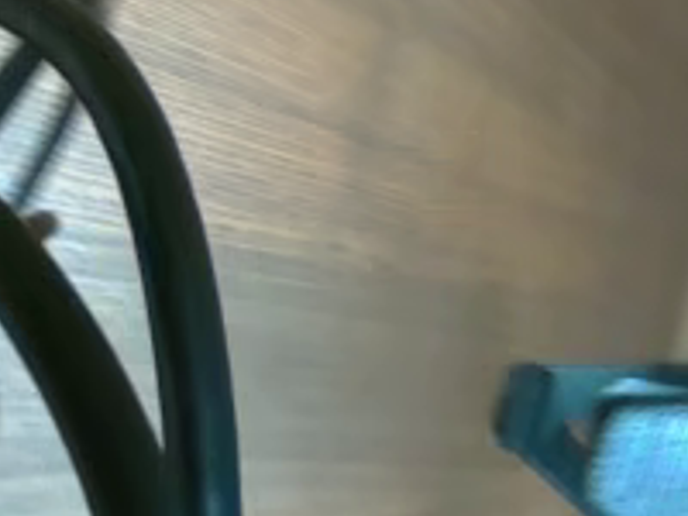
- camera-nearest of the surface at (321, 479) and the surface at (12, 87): the surface at (12, 87)
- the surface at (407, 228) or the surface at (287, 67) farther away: the surface at (407, 228)
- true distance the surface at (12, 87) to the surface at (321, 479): 26.4 centimetres
